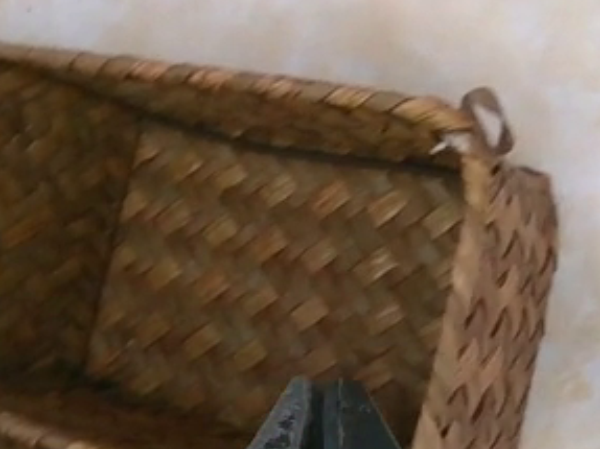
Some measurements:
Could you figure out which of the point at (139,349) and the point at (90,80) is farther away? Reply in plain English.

From the camera's viewpoint, the farther of the point at (139,349) and the point at (90,80) is the point at (139,349).

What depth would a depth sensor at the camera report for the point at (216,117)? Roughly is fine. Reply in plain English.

The point at (216,117) appears at a camera distance of 27 cm.

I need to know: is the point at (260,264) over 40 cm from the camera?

No

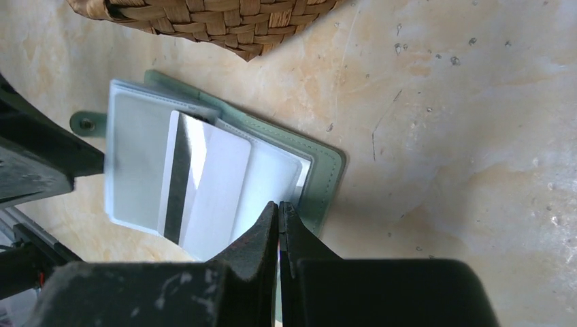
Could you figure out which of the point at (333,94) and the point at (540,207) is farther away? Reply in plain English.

From the camera's viewpoint, the farther of the point at (333,94) and the point at (540,207) is the point at (333,94).

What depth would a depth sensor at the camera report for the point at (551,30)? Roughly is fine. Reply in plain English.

The point at (551,30) appears at a camera distance of 9 cm.

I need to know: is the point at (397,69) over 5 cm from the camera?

Yes

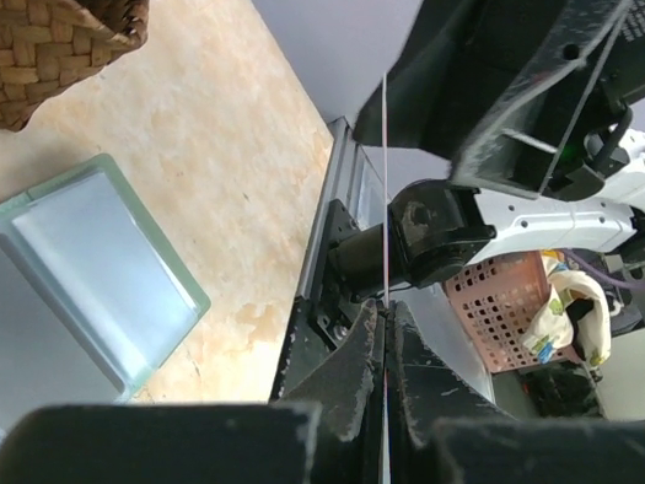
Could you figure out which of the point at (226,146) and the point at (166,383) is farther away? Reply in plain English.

From the camera's viewpoint, the farther of the point at (226,146) and the point at (166,383) is the point at (226,146).

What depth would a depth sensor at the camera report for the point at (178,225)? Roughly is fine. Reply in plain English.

The point at (178,225) appears at a camera distance of 35 cm.

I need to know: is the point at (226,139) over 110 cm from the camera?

No

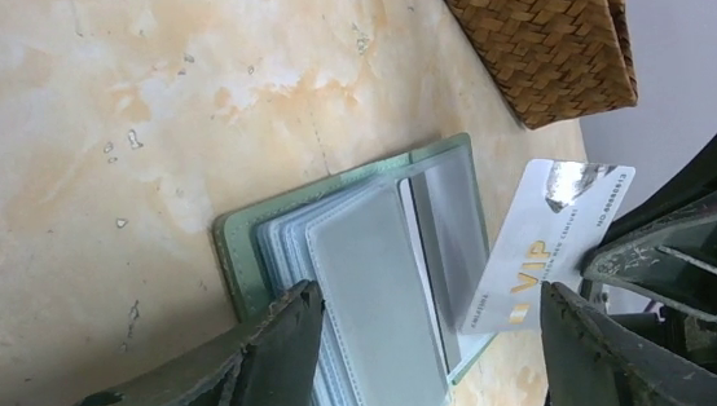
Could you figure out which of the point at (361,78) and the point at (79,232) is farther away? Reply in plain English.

From the camera's viewpoint, the farther of the point at (361,78) and the point at (79,232) is the point at (361,78).

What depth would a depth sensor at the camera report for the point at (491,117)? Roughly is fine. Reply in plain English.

The point at (491,117) appears at a camera distance of 35 cm.

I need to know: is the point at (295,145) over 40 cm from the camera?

No

